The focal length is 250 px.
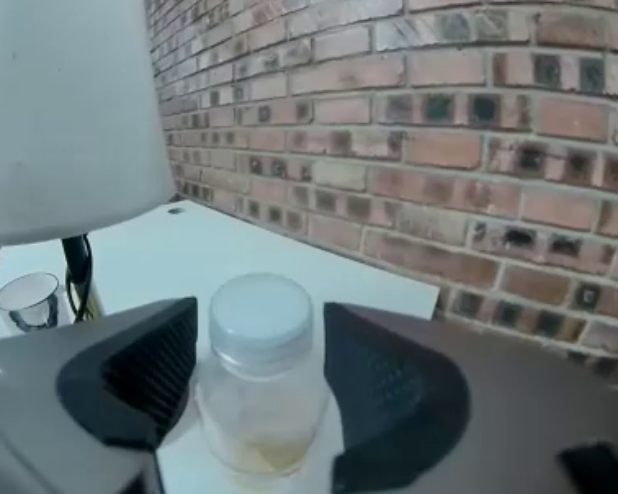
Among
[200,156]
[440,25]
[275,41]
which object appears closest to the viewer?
[440,25]

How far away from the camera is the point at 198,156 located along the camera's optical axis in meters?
0.702

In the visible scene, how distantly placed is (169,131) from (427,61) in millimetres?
886

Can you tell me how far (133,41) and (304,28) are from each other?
43.8cm

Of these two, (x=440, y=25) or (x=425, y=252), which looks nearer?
(x=440, y=25)

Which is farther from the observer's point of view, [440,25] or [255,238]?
[255,238]

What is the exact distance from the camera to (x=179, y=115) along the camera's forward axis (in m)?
0.700

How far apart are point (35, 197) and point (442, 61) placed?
0.466m

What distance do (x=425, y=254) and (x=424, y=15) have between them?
38.5cm

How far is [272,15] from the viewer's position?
1.256 feet

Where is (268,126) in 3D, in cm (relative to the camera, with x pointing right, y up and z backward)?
(-8.6, 27.1, -50.8)

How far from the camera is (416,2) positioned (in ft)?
0.849

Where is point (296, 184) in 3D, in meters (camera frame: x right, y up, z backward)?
(-0.024, 0.135, -0.524)

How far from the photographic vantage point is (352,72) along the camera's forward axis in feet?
1.196

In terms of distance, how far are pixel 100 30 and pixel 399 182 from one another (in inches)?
16.83

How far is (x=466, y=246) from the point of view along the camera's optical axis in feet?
1.250

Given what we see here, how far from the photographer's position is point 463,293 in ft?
1.346

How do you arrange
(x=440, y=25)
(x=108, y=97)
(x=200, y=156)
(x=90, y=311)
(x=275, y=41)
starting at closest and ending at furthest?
(x=108, y=97), (x=90, y=311), (x=440, y=25), (x=275, y=41), (x=200, y=156)

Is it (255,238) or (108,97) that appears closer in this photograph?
(108,97)

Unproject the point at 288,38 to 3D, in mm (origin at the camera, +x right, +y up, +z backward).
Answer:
(-25, 425, -392)

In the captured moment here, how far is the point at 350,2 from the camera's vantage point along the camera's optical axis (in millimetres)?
304

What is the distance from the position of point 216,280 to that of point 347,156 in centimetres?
32.8

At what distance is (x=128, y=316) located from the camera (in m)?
0.072
